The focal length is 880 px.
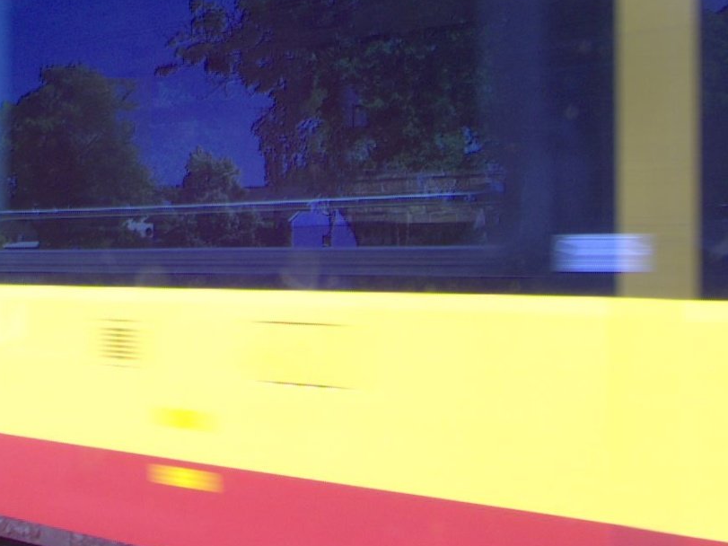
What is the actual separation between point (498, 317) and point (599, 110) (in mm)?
510

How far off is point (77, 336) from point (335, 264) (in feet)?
3.12

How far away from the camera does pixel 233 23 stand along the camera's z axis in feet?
7.96

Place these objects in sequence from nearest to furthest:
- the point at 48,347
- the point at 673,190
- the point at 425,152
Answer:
the point at 673,190 < the point at 48,347 < the point at 425,152

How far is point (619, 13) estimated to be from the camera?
6.50 feet

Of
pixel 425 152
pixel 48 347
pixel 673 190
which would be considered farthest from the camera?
pixel 425 152

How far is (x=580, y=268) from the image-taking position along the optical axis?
2114 millimetres

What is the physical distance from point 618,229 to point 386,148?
0.58m

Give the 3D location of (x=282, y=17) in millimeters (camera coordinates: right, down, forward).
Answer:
(-225, -670, 2373)

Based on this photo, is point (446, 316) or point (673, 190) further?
point (446, 316)

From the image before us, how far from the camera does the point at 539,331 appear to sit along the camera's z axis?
2.10 metres

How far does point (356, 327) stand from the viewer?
2335 millimetres

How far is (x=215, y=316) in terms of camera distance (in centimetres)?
250

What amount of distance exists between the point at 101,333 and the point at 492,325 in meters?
1.23

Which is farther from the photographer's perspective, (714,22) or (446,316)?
(446,316)

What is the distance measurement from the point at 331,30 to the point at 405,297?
1.18 m

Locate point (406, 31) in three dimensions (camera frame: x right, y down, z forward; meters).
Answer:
(0.22, -1.30, 4.96)

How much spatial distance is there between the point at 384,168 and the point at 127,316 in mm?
940

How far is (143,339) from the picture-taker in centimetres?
263

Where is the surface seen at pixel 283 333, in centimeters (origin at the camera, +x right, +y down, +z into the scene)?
(-22, 16, 241)

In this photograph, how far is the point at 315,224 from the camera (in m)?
2.51

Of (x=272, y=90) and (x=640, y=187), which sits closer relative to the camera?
(x=640, y=187)

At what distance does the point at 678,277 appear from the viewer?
2.03 metres
